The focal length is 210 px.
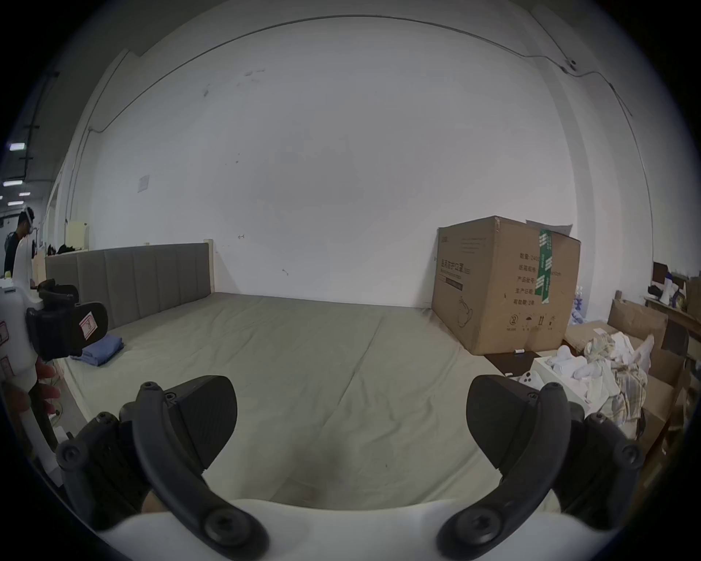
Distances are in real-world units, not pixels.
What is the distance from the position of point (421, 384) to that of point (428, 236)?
92.1cm

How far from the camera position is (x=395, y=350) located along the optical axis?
0.69m

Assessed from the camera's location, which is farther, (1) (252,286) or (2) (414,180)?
(1) (252,286)

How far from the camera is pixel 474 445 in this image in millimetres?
272

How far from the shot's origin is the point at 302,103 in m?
1.07

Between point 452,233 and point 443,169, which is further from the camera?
point 443,169

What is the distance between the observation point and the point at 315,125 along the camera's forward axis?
1.10 meters

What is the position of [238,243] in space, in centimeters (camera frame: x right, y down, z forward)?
(-75.8, -25.1, 126.5)

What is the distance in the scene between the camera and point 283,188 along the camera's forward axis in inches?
46.74

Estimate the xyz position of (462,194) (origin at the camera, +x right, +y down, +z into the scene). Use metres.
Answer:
(0.704, -0.540, 1.110)

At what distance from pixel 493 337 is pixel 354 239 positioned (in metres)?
0.89

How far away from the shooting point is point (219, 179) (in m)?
1.19

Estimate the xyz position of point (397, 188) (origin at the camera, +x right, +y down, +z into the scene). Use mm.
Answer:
(279, -550, 1141)

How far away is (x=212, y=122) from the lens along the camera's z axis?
1.11 m

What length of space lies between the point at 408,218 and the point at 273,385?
1.09 metres

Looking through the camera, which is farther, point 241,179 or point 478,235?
point 241,179

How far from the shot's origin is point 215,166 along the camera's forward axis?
1.18m

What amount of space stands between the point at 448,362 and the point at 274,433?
1.810 ft

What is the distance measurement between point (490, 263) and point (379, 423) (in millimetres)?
595

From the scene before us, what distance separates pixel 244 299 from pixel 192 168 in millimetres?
1187

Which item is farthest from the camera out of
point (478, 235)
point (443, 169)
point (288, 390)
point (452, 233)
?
point (443, 169)

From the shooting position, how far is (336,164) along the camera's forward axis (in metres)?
1.14

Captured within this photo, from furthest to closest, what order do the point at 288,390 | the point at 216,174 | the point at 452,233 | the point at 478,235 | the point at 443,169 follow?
the point at 216,174 > the point at 443,169 > the point at 452,233 > the point at 478,235 > the point at 288,390
